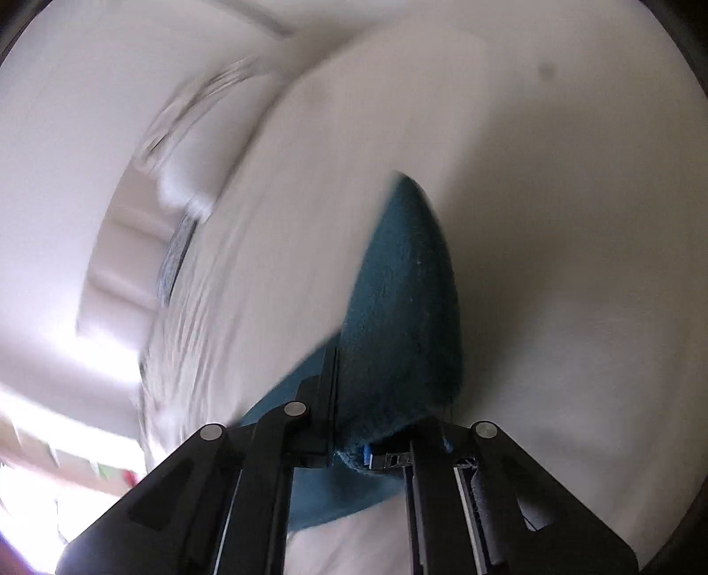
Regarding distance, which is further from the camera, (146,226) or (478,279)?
(146,226)

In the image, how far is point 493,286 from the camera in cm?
13.1

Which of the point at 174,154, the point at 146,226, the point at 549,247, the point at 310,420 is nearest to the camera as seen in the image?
the point at 310,420

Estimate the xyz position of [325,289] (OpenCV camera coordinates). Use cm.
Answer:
(-1.9, 0.0, 23.9)

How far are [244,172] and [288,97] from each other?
44.4 cm

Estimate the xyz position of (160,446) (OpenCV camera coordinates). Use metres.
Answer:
(-0.623, 0.521, 0.649)

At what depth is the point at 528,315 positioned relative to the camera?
0.11 meters

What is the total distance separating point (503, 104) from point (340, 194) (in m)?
0.18

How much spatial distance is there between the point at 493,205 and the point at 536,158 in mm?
46

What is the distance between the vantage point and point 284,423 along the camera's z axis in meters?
0.07

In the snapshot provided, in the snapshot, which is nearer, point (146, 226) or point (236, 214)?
point (236, 214)

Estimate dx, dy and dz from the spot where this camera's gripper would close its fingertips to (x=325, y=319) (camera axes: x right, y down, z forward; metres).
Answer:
(-0.020, -0.012, 0.095)

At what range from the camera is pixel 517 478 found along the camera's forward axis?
0.05m

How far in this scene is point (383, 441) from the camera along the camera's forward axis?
0.07 m

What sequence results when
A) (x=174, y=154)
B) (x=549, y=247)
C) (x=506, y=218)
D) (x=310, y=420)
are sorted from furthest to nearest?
(x=174, y=154) → (x=506, y=218) → (x=549, y=247) → (x=310, y=420)

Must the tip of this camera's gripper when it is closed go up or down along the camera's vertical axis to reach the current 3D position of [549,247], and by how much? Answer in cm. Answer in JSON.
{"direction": "up", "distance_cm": 5.8}

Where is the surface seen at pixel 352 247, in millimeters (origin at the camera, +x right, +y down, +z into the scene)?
(4, -36, 229)

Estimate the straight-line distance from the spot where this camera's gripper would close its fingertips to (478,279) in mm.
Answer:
82

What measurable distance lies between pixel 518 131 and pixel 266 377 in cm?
31.2

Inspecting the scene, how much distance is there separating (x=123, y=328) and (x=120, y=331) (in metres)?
0.04

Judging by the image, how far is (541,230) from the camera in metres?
0.12

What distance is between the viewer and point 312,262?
0.892ft

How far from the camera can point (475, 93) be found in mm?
177

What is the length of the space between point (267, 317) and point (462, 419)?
0.24 metres

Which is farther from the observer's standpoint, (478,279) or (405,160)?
(405,160)

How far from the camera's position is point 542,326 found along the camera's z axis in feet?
0.34

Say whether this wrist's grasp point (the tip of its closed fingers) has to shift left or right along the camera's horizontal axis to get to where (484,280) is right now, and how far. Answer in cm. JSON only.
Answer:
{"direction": "right", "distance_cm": 7.2}
